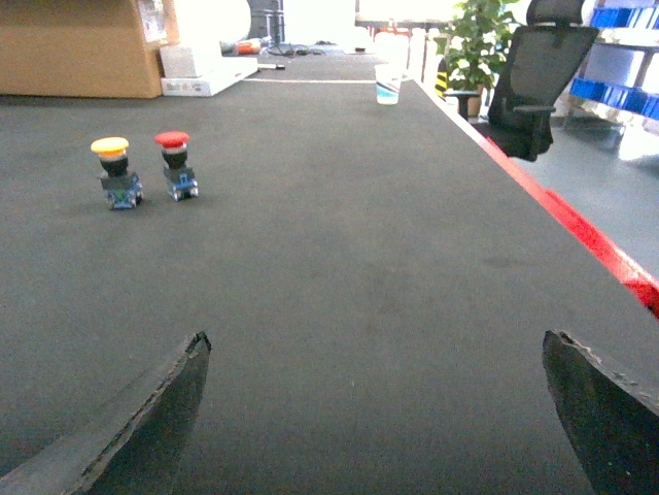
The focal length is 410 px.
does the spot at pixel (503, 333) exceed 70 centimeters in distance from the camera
no

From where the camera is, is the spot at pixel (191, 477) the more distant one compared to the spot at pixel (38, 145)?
no

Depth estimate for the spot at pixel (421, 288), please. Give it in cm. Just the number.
37.0

